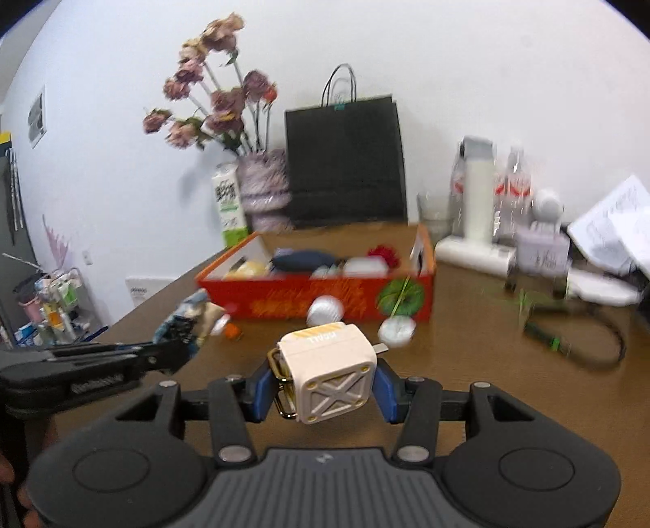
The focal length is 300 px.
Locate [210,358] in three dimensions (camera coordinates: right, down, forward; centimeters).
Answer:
(-14.5, 11.6, 34.7)

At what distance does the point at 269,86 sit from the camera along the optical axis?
51.6cm

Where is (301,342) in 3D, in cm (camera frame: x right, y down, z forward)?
(-1.0, 3.4, 13.1)

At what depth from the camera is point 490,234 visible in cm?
53.9

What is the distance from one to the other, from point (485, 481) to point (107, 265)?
164.0 cm

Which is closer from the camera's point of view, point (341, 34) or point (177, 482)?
point (177, 482)

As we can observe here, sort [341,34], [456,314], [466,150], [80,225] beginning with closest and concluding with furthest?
[456,314] < [466,150] < [341,34] < [80,225]

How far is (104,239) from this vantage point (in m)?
1.176

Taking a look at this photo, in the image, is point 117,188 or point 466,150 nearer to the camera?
point 466,150

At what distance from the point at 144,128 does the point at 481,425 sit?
852 mm

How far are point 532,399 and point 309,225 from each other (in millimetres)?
576

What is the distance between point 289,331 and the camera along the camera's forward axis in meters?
0.384

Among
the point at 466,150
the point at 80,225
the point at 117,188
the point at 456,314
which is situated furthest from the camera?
the point at 80,225

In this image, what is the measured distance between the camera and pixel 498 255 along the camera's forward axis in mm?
469

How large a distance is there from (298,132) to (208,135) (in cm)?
22.3

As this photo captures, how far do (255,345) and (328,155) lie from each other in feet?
1.439

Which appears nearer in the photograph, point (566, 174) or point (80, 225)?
point (566, 174)

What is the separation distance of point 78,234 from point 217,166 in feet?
3.886

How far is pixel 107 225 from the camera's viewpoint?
113.1cm

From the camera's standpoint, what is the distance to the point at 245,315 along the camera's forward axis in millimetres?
416

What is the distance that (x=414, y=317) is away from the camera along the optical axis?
1.179ft

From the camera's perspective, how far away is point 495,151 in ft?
1.925

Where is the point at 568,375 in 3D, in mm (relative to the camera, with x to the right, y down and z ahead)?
(258, 109, 226)
